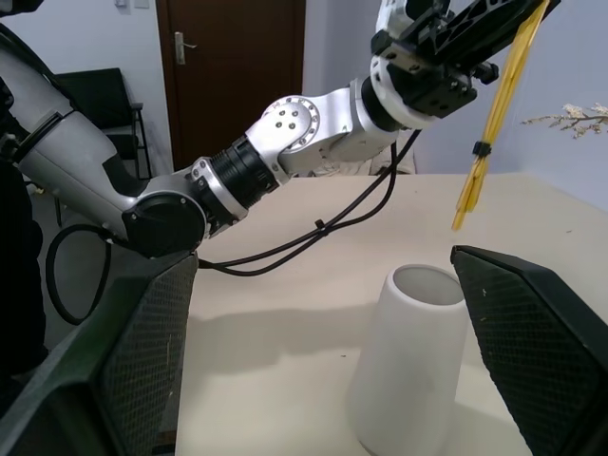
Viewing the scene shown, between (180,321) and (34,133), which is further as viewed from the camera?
(34,133)

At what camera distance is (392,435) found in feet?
0.86

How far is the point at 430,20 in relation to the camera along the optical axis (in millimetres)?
223

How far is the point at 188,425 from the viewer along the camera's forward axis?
11.43 inches

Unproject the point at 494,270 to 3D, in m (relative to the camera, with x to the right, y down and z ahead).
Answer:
(0.043, 0.009, 0.081)

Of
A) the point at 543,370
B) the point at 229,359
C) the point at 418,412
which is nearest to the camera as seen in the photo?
the point at 543,370

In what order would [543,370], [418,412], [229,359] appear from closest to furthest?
[543,370] → [418,412] → [229,359]

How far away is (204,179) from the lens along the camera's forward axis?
30.2 centimetres

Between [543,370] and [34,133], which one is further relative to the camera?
[34,133]

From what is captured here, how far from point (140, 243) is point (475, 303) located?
0.859 feet

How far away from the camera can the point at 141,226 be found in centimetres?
28.5

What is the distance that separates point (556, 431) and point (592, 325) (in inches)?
0.75

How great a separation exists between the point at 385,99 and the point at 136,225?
0.20m

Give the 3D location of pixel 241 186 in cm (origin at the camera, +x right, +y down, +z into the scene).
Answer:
(-4.6, -3.2, 30.3)

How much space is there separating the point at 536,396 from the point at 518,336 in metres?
0.01

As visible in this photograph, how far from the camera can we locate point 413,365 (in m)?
0.24

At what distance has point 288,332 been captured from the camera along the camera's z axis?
38.2cm

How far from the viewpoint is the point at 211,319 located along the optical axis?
392 millimetres

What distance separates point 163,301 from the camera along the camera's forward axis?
76 millimetres

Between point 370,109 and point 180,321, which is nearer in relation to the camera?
point 180,321

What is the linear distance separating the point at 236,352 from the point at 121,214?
6.53 inches

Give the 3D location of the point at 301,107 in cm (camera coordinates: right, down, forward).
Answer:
(0.2, -9.4, 29.6)

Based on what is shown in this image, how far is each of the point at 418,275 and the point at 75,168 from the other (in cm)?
25.7
